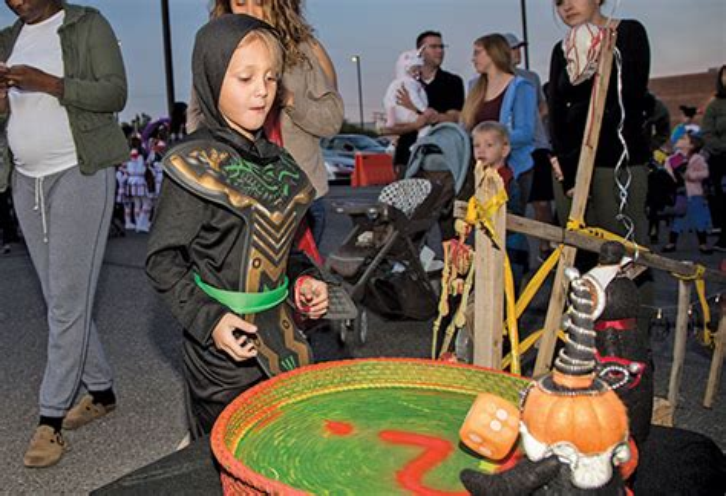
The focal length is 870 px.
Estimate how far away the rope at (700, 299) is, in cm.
352.3
